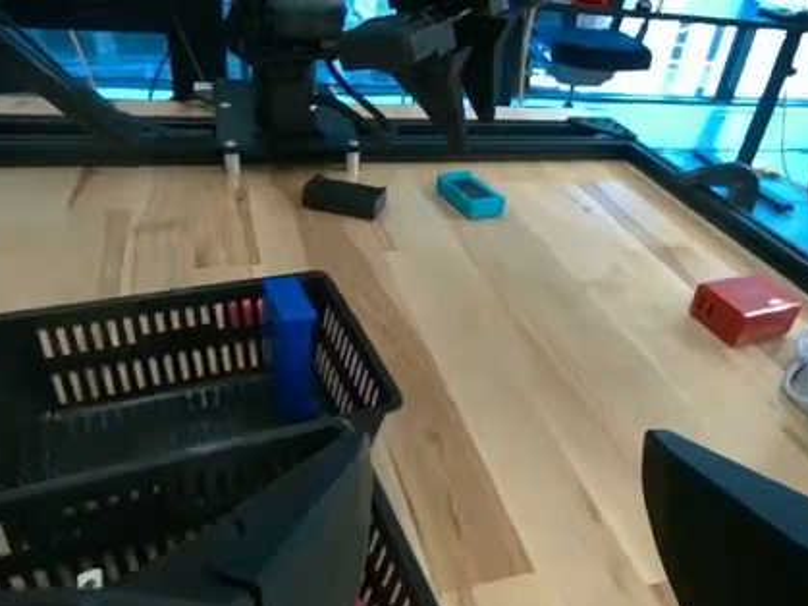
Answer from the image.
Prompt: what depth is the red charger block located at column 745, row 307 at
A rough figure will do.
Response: 41 cm

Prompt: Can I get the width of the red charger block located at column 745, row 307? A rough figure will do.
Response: 7 cm

